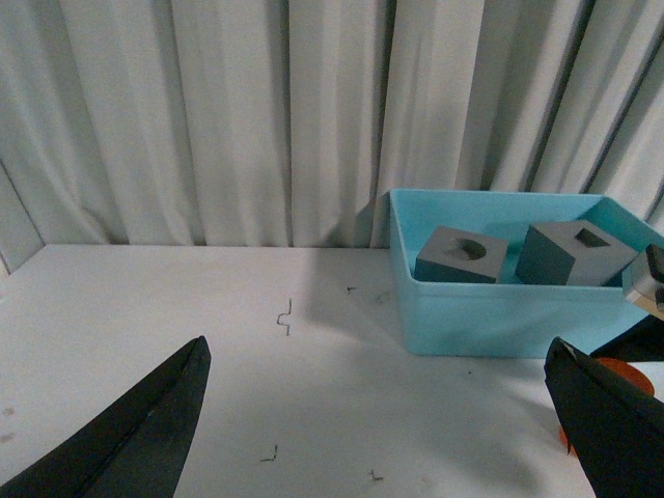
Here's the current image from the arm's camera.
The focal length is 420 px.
Operator: The box @ column 488, row 323: left or right of the hand?
Robot: right
Operator: With 60 centimeters more along my pointing direction, would I still be short of the box @ column 488, row 323? True or false?
Robot: false
